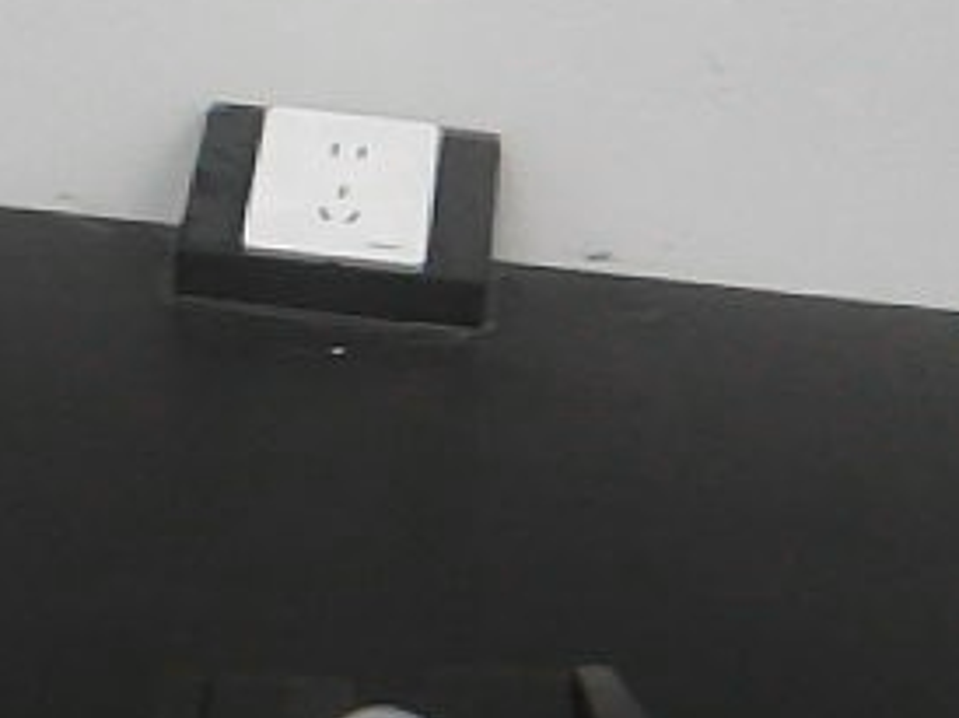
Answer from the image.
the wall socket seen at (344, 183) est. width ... 3.4 inches
